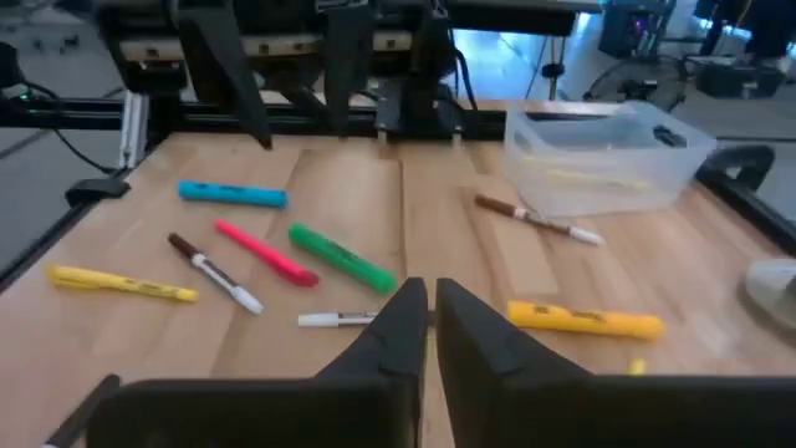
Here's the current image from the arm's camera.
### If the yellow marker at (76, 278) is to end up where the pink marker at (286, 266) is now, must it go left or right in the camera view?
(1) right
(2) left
(1)

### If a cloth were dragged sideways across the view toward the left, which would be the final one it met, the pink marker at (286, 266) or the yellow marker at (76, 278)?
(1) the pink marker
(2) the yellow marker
(2)

